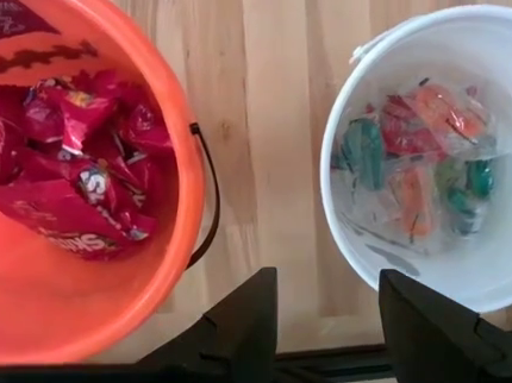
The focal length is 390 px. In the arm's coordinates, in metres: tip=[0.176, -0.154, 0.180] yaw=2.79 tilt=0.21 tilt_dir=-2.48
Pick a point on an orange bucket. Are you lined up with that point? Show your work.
Orange bucket: at (18, 303)
Going straight down, the gripper lands at: (281, 201)
Offset right in the image ≈ -0.142 m
Offset up in the image ≈ -0.038 m
Image right, in the arm's axes = (cos(yaw), sin(yaw)) = (cos(2.79), sin(2.79)) = (-0.939, 0.344)
Image up, in the arm's axes = (-sin(yaw), cos(yaw)) = (-0.344, -0.939)
Move = offset right × image right + offset up × image up = -0.142 × (-0.939, 0.344) + (-0.038) × (-0.344, -0.939) = (0.146, -0.013) m
New position = tip + move = (0.176, -0.154) + (0.146, -0.013) = (0.322, -0.167) m
Distance to move = √(0.146² + (-0.013)²) = 0.147 m
Lined up (within 0.02 m)? 0.147 ≥ 0.02, so no
